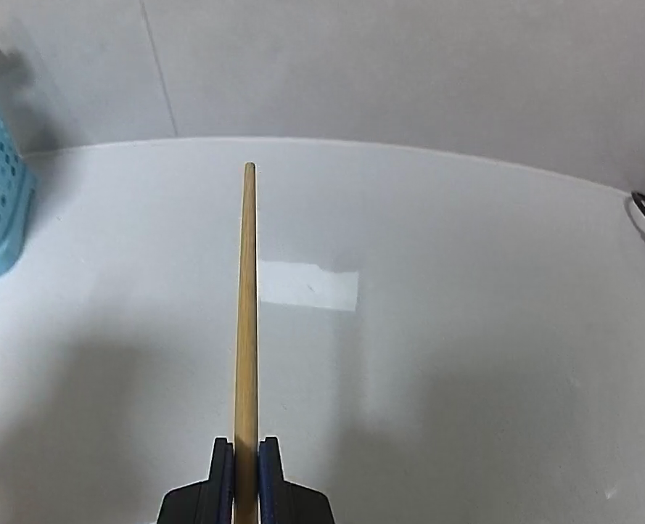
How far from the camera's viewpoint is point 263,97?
0.381 meters

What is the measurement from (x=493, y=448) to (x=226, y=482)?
17.8cm

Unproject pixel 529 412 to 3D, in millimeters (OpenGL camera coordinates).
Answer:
(124, -81, -232)

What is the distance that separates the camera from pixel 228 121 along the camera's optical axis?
40.0 cm

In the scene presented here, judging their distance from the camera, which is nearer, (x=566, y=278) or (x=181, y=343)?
(x=181, y=343)

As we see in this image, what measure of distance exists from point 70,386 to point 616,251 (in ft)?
1.411

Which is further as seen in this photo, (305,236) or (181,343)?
(305,236)

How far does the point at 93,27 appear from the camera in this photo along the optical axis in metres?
0.326

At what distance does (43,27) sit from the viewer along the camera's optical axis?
0.320 metres

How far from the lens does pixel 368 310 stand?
10.99 inches

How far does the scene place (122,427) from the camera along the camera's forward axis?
22.1 centimetres

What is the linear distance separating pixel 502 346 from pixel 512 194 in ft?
0.526

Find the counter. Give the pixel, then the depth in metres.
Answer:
(456, 343), 0.263 metres

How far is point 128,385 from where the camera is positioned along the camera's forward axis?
0.240 metres

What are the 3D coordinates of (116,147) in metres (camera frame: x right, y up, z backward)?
(-0.206, 0.126, -0.420)

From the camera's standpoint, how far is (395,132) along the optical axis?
39.3cm

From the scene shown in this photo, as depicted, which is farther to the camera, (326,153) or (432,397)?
(326,153)

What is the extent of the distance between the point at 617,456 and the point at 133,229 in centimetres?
38.0
